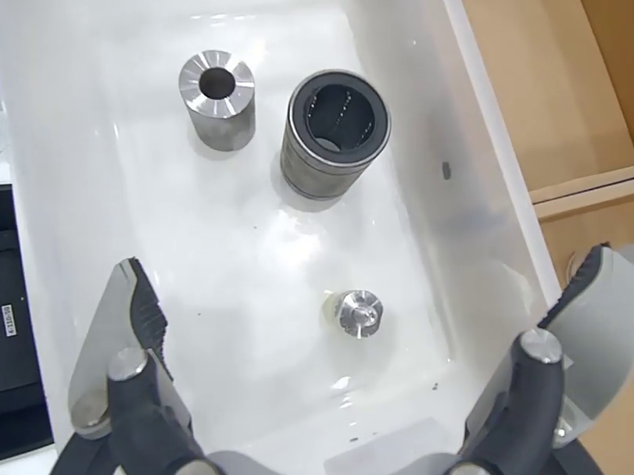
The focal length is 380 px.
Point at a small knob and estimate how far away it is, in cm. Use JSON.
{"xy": [359, 312], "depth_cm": 20.7}
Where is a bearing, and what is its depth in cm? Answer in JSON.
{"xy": [334, 136], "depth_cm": 24.0}
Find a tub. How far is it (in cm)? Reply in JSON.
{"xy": [473, 103], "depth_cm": 17.6}
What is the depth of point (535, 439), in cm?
6.8
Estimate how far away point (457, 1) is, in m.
0.177
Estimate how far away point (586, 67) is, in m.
0.307
